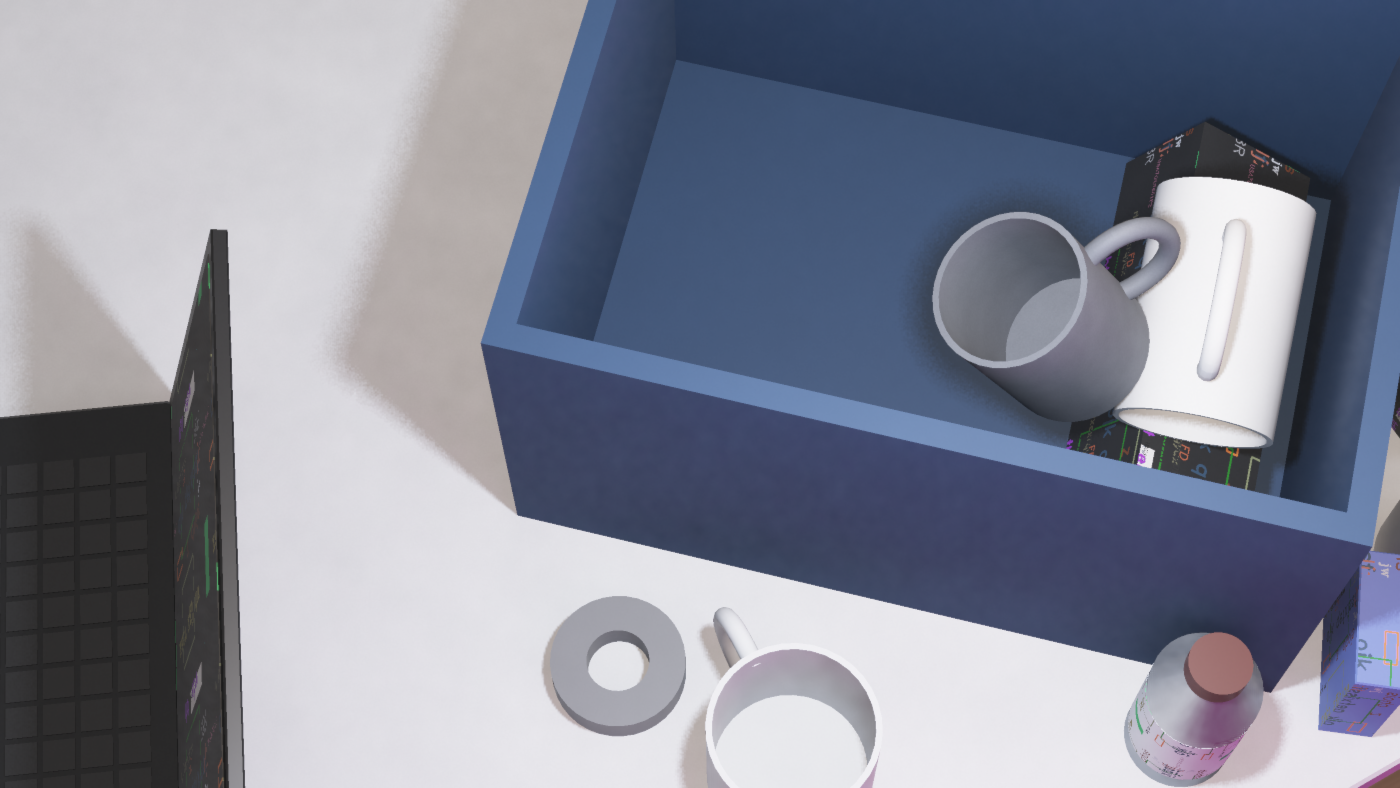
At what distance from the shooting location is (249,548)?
4.352 feet

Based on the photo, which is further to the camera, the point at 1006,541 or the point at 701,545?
the point at 701,545

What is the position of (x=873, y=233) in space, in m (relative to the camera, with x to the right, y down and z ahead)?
(0.096, -0.088, 1.393)

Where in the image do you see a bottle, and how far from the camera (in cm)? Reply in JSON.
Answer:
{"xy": [1193, 708], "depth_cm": 118.4}

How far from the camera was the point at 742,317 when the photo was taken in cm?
137.4

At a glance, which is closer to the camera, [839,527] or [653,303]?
[839,527]

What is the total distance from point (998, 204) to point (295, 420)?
0.403 metres

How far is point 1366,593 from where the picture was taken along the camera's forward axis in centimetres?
122.4

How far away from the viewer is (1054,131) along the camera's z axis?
1406 millimetres

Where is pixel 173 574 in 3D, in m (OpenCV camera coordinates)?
(-0.273, 0.093, 1.308)

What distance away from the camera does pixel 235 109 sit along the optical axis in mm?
1431

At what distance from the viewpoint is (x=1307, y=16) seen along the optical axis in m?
1.246

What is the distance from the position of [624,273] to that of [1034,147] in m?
0.241

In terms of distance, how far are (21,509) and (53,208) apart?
184 millimetres

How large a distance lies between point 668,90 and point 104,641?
0.436m

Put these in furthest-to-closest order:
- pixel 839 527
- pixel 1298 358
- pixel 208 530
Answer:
1. pixel 1298 358
2. pixel 839 527
3. pixel 208 530

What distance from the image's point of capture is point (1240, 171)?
131.5 cm

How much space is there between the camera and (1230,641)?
1.174m
